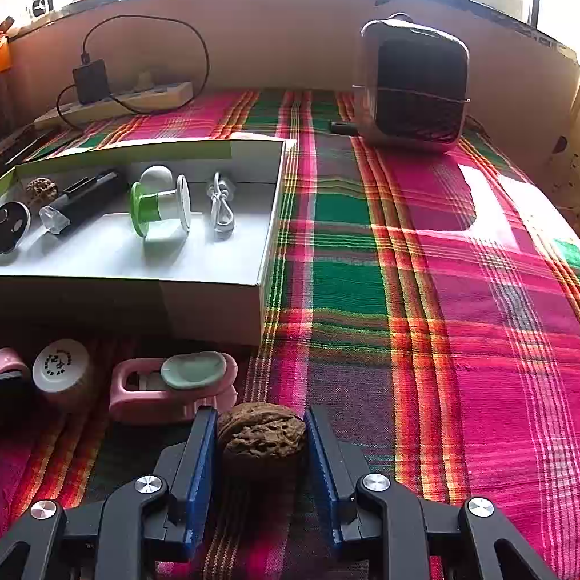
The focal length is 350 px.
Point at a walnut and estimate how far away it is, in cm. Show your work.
Location: (260, 436)
Edge pixels: (262, 402), (262, 479)
Apparent span = 479 - 402 = 77 px
Actual span ≈ 2.5 cm
Depth = focal length × actual span / apparent span = 350 × 2.5 / 77 = 11.4 cm
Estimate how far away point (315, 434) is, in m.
0.103
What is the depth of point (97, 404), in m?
0.135
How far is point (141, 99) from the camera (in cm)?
39.0
